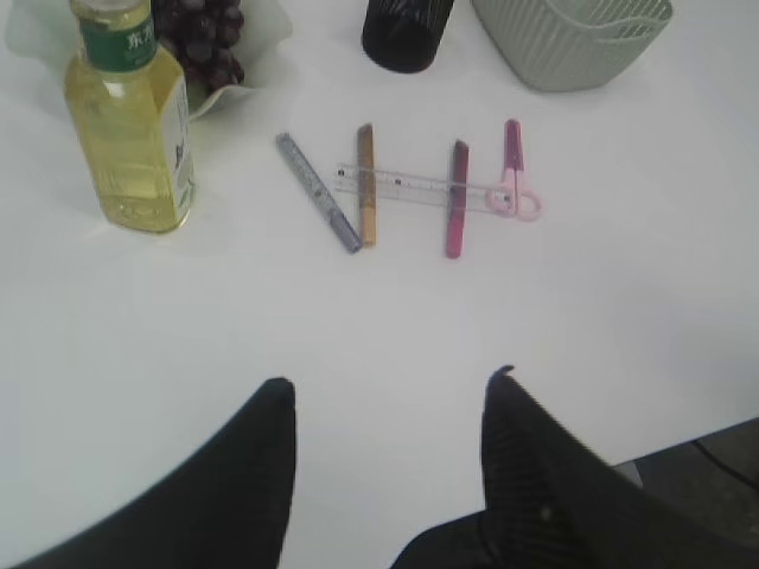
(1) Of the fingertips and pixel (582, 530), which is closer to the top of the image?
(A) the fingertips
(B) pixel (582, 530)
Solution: A
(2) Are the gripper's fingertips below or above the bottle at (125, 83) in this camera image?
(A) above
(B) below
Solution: B
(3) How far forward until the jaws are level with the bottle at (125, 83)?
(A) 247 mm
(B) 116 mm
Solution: A
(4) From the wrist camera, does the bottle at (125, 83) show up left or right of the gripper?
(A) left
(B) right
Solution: A
